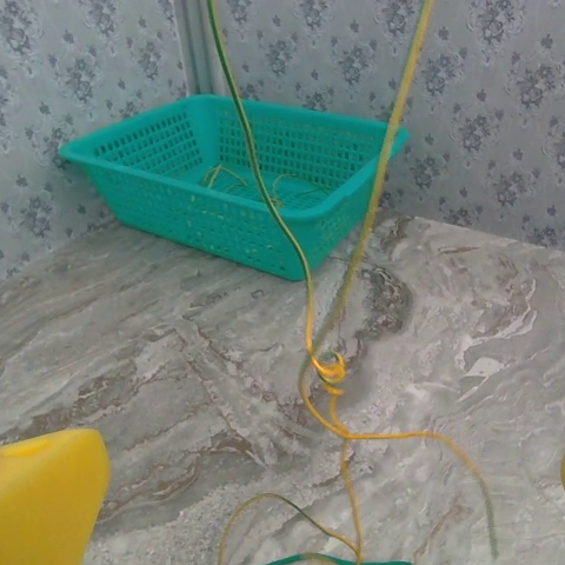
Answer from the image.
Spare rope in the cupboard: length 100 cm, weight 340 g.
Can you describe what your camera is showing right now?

A knotted yellow and green cord hangs over a grey marbled surface, with a teal plastic basket behind it against floral-patterned walls.

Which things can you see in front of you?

A basket, knotted cord, patterned wall, marbled surface and yellow gripper fingers

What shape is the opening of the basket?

Roughly rectangular

how far is the hand from the small knot at x=326, y=367 at the finger tips

0.310 m

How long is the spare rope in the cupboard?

100 cm

